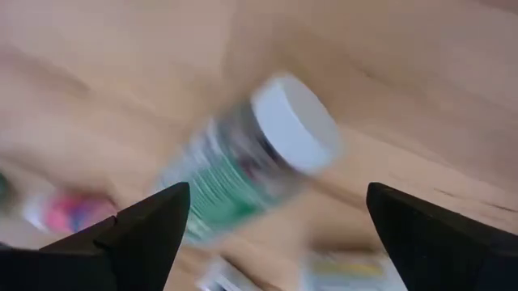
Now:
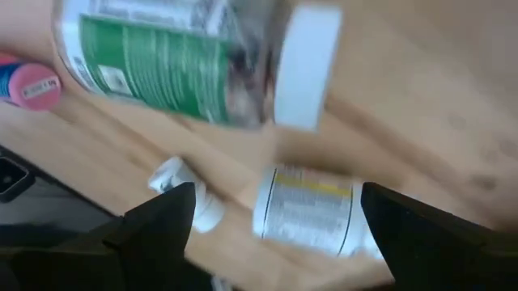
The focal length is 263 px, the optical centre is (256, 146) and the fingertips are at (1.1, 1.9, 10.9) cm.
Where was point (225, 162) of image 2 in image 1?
[261, 254]
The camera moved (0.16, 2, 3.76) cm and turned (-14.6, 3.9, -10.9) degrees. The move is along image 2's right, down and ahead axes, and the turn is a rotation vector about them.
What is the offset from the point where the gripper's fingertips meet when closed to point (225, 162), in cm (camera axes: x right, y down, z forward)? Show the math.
Match in image 1: (261, 254)
Lens distortion: small
Corrected for the turn = (261, 254) rotated by (14.6, -3.9, 10.9) degrees = (230, 180)
Parallax in y = 180 − 162 = 18 px
Pixels from centre = 180 − 146 = 34 px
Depth = (focal length × move down − pixels from centre × move ahead) ÷ parallax = (263 × 2 − 34 × 3.76) ÷ 18 = (526 − 127.84) ÷ 18 = 398.16 ÷ 18 = 22.1 cm
Right of the camera = (x − centre x) × depth ÷ focal length = (225 − 256) × 22.1 ÷ 263 = -2.6 cm
Down from the camera = (y − centre y) × depth ÷ focal length = (162 − 146) × 22.1 ÷ 263 = 1.3 cm
Offset = (right, down, depth) − fingertips = (-2.6, 1.3, 22.1) − (1.1, 1.9, 10.9) = (-3.7, -0.6, 11.2) cm
Between the fingers? no
